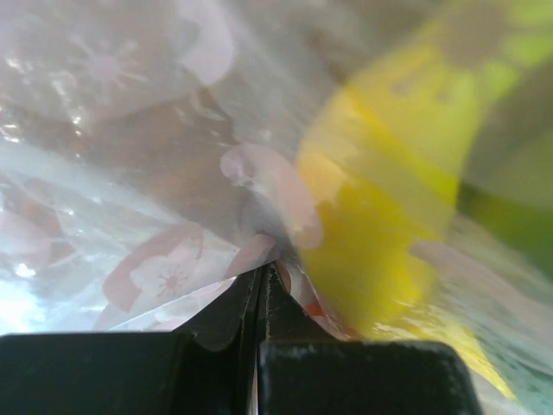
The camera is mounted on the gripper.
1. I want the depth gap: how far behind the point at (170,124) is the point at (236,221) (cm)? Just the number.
2.3
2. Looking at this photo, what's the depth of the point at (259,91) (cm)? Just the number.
8.4
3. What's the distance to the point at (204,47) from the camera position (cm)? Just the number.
7.8
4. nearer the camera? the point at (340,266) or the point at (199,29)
point at (199,29)
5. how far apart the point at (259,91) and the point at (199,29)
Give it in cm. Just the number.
1.9
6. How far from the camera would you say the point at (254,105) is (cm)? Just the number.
8.7
